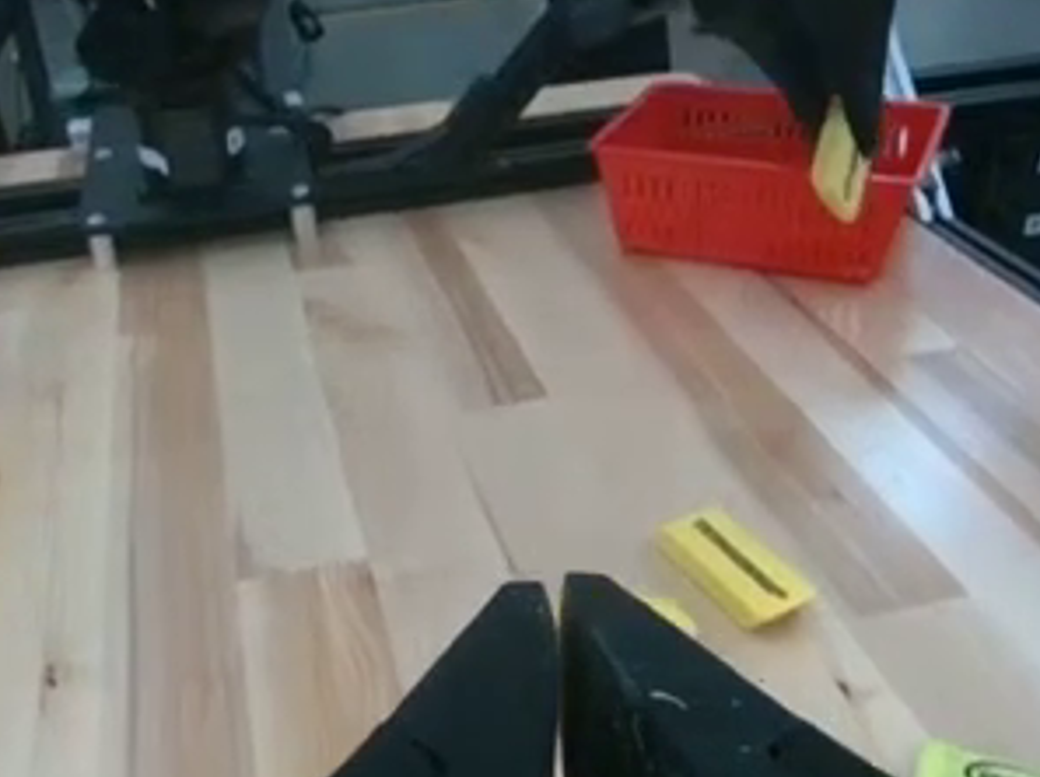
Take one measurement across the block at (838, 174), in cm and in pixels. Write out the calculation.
Real size ≈ 3.8 cm
Edge pixels: (830, 213), (849, 124)
Size in pixels = sqrt((849 - 830)^2 + (213 - 124)^2) = 91 px
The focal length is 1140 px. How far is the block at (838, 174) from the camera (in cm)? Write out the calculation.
Distance from the camera = focal length * real size / size in pixels = 1140 * 3.8 / 91 = 47.6 cm
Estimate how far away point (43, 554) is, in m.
0.393
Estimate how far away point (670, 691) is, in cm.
7.9
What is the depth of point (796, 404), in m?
0.449
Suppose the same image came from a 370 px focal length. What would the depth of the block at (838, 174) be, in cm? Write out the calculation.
Distance from the camera = focal length * real size / size in pixels = 370 * 3.8 / 91 = 15.5 cm
